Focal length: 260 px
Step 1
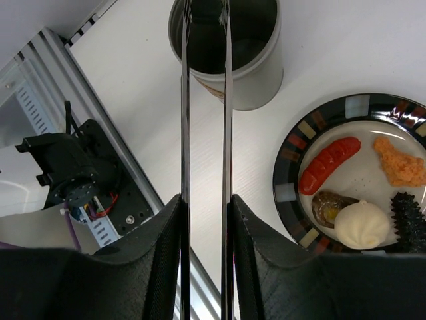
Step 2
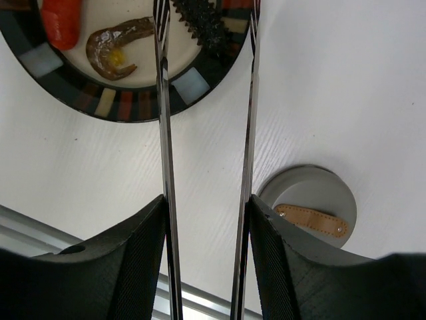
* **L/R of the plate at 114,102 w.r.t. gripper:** left
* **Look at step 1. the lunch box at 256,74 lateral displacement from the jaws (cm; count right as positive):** 4.7
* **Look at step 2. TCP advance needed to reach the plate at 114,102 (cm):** 11.9
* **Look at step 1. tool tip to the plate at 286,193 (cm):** 22.1
